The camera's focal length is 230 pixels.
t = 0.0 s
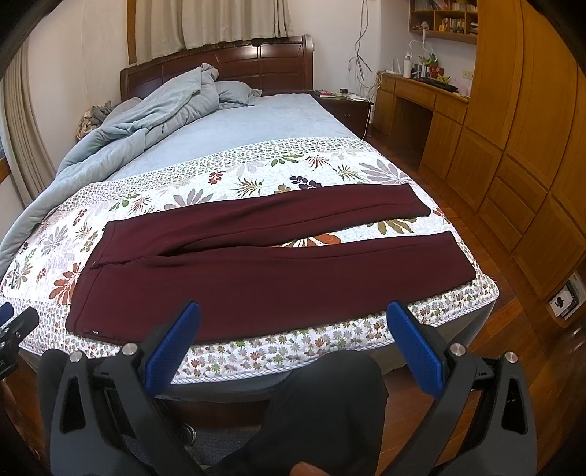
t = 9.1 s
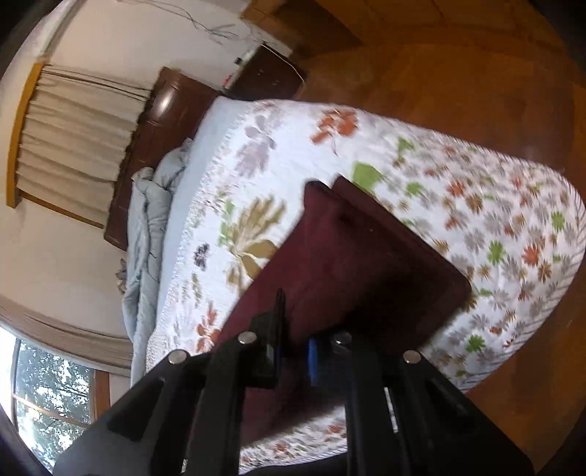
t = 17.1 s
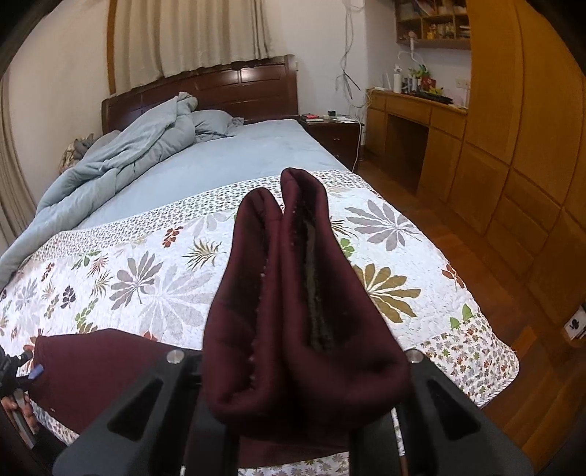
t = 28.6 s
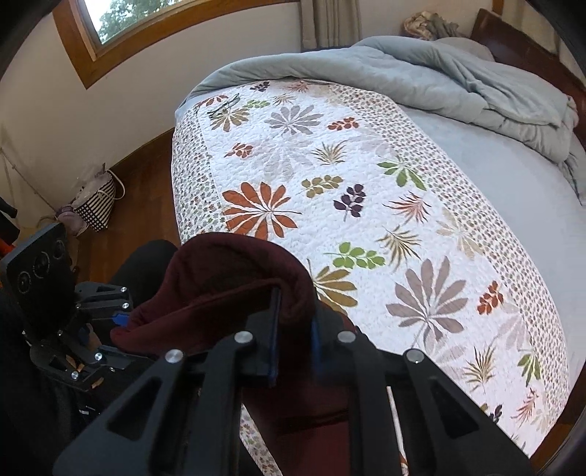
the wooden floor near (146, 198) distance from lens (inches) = 49
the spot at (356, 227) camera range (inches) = 18
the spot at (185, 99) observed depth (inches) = 32
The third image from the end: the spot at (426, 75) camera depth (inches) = 26
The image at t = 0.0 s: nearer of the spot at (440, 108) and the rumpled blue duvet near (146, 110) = rumpled blue duvet near (146, 110)
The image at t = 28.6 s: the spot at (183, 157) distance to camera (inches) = 22
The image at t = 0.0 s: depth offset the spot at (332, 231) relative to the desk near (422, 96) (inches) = -34
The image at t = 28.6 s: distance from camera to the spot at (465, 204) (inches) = 18
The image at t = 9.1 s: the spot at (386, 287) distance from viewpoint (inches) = 4
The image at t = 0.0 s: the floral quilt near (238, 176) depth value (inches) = 25
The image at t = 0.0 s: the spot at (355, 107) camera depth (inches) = 67
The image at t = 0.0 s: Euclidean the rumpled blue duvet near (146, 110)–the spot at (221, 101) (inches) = 21
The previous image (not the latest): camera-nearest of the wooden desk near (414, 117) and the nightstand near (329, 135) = wooden desk
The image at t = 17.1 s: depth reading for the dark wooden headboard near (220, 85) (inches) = 56
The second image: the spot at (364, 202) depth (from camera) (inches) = 6
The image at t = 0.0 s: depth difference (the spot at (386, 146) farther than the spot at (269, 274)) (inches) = 65
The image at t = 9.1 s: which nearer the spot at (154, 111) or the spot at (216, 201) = spot at (216, 201)
